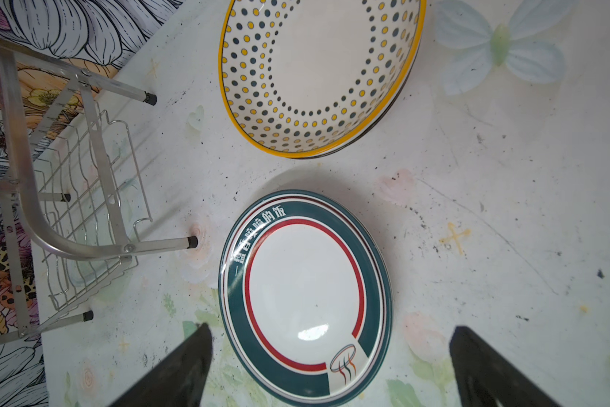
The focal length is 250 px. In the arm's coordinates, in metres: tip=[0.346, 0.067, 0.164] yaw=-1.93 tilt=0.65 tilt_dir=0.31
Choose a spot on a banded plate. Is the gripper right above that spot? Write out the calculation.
Banded plate: at (303, 291)
Spot straight below the gripper: (398, 260)
Gap right in the picture ≈ -0.098 m
Gap up in the picture ≈ -0.036 m
Picture right, in the arm's axes = (cos(yaw), sin(yaw)) = (cos(-1.93), sin(-1.93)) = (-0.352, -0.936)
Picture up, in the arm's axes = (-sin(yaw), cos(yaw)) = (0.936, -0.352)
Move = gap right * picture right + gap up * picture up = -0.098 * (-0.352, -0.936) + (-0.036) * (0.936, -0.352) = (0.001, 0.104) m
Goal = tip + move = (0.346, 0.067) + (0.001, 0.104) = (0.347, 0.171) m
Distance to move = sqrt(0.001^2 + 0.104^2) = 0.104 m
Lined up (within 0.02 m)? 0.104 >= 0.02, so no
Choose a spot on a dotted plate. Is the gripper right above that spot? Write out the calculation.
Dotted plate: at (321, 64)
Spot straight below the gripper: (398, 260)
Gap right in the picture ≈ -0.067 m
Gap up in the picture ≈ 0.180 m
Picture right, in the arm's axes = (cos(yaw), sin(yaw)) = (cos(-1.93), sin(-1.93)) = (-0.352, -0.936)
Picture up, in the arm's axes = (-sin(yaw), cos(yaw)) = (0.936, -0.352)
Move = gap right * picture right + gap up * picture up = -0.067 * (-0.352, -0.936) + 0.180 * (0.936, -0.352) = (0.192, -0.001) m
Goal = tip + move = (0.346, 0.067) + (0.192, -0.001) = (0.538, 0.066) m
Distance to move = sqrt(0.192^2 + (-0.001)^2) = 0.192 m
Lined up (within 0.02 m)? 0.192 >= 0.02, so no
